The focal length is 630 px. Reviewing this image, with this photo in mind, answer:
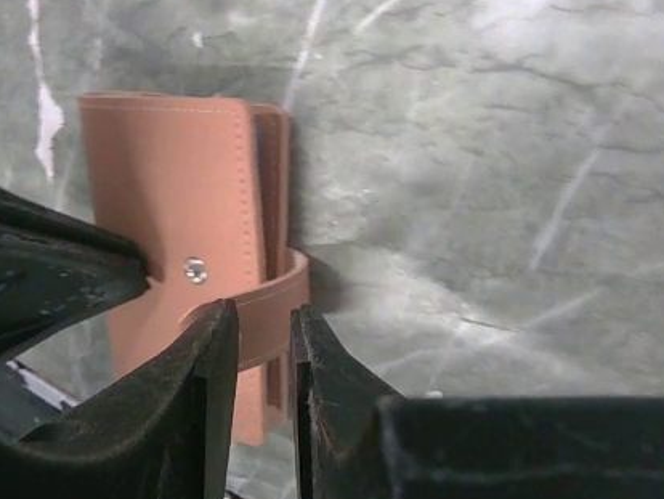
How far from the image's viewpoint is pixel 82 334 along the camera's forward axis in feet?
0.87

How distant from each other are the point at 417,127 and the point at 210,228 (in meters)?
0.06

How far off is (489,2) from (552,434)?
0.402ft

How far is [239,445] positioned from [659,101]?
172 millimetres

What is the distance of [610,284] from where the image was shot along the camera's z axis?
0.460ft

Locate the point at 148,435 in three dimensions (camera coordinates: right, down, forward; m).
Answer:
(-0.020, 0.021, 0.069)

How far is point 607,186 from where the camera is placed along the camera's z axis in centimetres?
13.5

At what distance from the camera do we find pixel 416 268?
166 mm

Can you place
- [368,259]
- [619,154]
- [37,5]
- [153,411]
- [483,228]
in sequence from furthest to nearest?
1. [37,5]
2. [368,259]
3. [483,228]
4. [619,154]
5. [153,411]

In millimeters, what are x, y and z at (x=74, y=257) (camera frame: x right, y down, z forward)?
(-75, 2, 178)

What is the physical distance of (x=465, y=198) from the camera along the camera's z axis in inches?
6.01

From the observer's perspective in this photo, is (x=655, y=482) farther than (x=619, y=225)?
No

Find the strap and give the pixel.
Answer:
[273,292]

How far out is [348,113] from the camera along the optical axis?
16.3 centimetres

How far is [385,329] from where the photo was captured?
6.95 inches

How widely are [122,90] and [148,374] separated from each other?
5.54 inches

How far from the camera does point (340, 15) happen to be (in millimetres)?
157
